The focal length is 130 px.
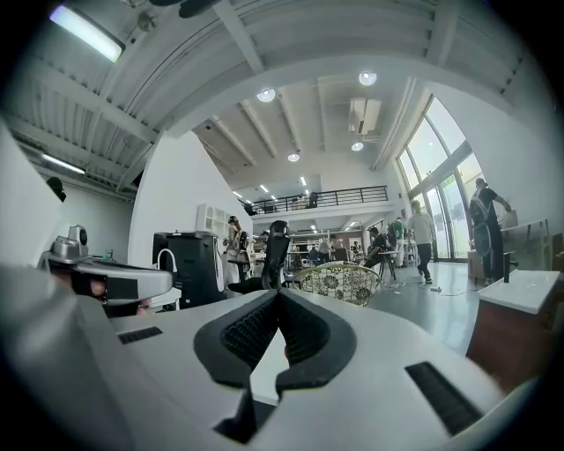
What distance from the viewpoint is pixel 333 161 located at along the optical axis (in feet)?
19.146

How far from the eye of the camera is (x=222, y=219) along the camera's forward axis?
3296 millimetres

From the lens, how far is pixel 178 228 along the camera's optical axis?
221.3 centimetres

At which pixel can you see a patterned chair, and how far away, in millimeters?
[339, 283], 588 millimeters

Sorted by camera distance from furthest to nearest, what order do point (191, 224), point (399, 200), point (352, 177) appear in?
point (352, 177), point (399, 200), point (191, 224)

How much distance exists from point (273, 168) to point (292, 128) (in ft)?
7.449

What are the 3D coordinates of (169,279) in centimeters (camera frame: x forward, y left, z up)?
(11.3, 12.0, -6.1)

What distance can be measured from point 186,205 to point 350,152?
6.979 meters

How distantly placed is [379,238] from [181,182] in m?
4.527

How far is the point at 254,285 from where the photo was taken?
121.9 cm

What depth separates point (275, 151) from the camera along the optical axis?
6409mm

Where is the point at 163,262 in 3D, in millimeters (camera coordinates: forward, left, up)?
(1313, 1464, -502)

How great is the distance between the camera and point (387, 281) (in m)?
2.297

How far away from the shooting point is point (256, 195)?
725.9cm

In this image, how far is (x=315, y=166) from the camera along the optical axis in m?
6.091

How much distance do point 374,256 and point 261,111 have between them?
243.14 inches

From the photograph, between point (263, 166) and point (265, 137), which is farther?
point (263, 166)

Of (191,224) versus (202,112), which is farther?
(191,224)
